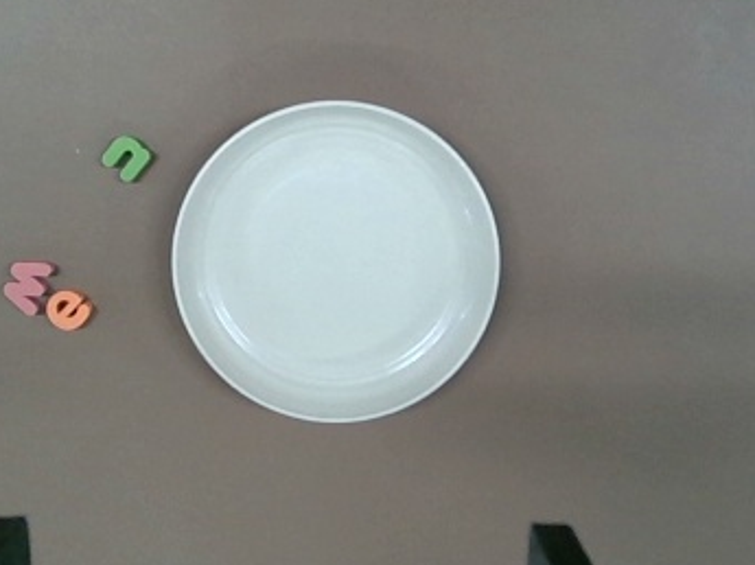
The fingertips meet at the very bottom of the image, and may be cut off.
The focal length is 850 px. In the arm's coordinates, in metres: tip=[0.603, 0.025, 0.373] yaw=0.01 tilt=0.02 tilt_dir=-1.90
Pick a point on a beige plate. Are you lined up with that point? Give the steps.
Beige plate: at (333, 259)
Where the gripper would land: (322, 252)
Error right in the image ~ 0.007 m
Error up in the image ~ -0.005 m
Image right, in the arm's axes = (cos(yaw), sin(yaw)) = (cos(0.01), sin(0.01)) = (1.000, 0.010)
Image up, in the arm's axes = (-sin(yaw), cos(yaw)) = (-0.010, 1.000)
Move = error right * image right + error up * image up = 0.007 * (1.000, 0.010) + (-0.005) * (-0.010, 1.000) = (0.007, -0.005) m
Goal = tip + move = (0.603, 0.025) + (0.007, -0.005) = (0.610, 0.020) m
Distance to move = sqrt(0.007**2 + (-0.005)**2) = 0.009 m
Lined up (within 0.02 m)? 0.009 < 0.02, so yes
